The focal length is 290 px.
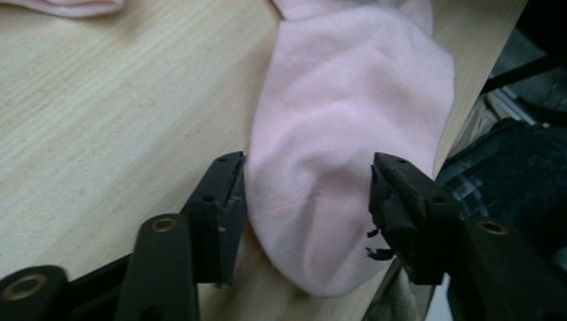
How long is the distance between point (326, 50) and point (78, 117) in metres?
0.10

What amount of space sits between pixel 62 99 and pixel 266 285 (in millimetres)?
105

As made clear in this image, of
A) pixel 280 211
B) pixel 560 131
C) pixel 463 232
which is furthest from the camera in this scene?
pixel 560 131

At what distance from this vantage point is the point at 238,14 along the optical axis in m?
0.14

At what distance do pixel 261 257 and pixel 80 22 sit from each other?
0.397ft

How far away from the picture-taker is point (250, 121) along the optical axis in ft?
0.41

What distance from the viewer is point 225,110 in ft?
0.41

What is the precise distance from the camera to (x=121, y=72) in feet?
0.39

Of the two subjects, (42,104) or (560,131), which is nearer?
(42,104)

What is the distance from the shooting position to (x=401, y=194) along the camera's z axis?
0.260 ft

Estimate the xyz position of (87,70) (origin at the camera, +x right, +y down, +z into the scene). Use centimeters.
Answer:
(-7.8, -3.6, 11.4)

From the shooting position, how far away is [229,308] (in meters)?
0.11

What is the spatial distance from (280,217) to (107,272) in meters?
0.05

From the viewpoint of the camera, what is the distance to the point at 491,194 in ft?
0.60

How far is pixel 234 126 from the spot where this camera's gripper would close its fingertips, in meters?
0.04

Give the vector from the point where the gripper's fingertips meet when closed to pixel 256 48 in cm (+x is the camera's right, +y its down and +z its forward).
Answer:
(-2.3, -6.0, 2.2)

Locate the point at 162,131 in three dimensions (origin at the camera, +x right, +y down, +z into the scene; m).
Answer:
(-0.048, -0.012, 0.116)

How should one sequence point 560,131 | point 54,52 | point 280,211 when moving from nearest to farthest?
point 280,211, point 54,52, point 560,131

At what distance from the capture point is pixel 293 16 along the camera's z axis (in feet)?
0.46

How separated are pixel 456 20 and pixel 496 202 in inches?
4.57

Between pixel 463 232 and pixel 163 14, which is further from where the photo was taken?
pixel 163 14

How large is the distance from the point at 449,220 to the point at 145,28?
134mm

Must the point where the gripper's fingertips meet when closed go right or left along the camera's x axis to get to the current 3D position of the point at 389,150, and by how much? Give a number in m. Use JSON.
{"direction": "right", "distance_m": 0.030}

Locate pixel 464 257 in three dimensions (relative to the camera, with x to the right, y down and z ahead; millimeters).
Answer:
(39, 21, 63)

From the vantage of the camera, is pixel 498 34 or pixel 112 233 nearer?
pixel 112 233

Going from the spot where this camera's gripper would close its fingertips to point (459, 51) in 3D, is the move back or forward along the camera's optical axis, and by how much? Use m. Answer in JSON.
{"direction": "forward", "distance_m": 0.056}

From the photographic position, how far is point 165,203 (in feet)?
0.36
